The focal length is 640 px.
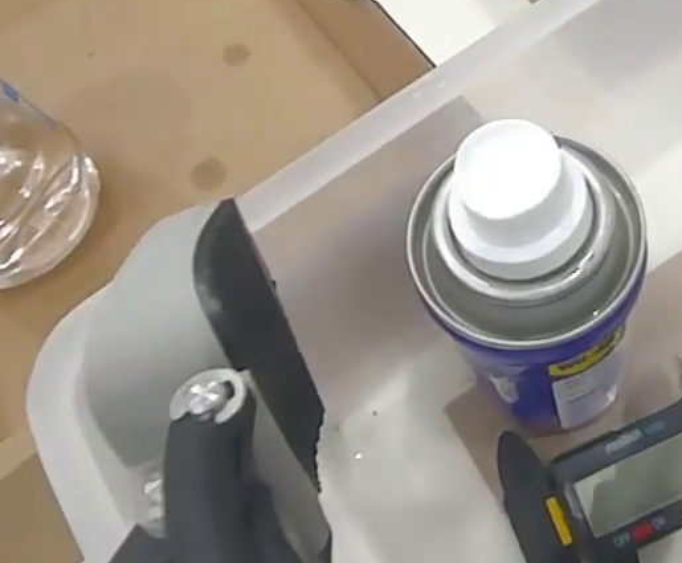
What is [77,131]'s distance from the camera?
0.947 feet

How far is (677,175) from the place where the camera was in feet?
0.655

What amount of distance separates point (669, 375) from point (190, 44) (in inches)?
9.34

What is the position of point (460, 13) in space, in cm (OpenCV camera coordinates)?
(4.8, -11.2, 25.5)

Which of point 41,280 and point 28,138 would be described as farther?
point 41,280

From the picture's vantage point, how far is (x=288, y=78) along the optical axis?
10.50 inches

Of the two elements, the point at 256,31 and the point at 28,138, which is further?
the point at 256,31

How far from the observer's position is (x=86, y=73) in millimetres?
301

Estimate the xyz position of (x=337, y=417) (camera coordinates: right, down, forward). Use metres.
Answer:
(-0.001, 0.042, 0.208)

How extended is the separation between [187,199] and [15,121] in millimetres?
59

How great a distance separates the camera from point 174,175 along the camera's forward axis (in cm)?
26.5

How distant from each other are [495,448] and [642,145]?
0.111 metres

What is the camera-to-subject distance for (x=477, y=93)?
148 mm

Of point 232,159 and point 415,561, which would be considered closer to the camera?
point 415,561

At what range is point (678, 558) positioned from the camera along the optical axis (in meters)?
0.160

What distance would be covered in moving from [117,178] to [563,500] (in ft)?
0.676

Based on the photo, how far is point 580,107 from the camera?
170mm
